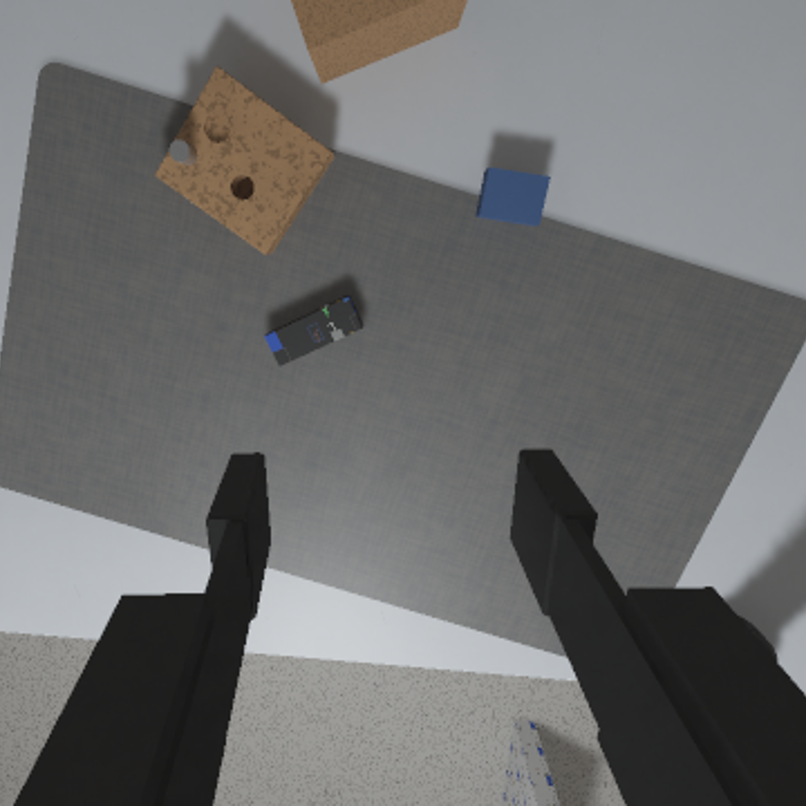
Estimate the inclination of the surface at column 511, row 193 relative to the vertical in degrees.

Around 90°.

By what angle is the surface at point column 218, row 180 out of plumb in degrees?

Around 89°.

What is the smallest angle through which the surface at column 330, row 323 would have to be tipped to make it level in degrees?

Around 1°.

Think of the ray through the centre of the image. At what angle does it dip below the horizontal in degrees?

Around 74°.

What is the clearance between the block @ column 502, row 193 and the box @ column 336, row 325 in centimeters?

Around 11 cm.

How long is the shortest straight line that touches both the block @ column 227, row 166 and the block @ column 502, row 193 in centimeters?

Around 11 cm.

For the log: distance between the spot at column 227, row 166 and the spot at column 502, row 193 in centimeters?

Around 19 cm.

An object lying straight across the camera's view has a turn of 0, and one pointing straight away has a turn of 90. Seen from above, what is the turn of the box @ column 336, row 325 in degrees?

Around 24°.

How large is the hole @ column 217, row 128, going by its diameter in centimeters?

Around 2 cm.

